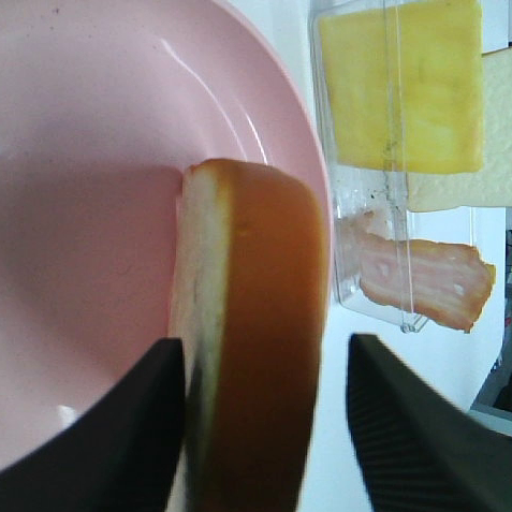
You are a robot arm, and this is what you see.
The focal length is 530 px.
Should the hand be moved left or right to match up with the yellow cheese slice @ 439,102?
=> That's right.
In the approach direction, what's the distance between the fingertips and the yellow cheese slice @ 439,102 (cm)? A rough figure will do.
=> 16 cm ahead.
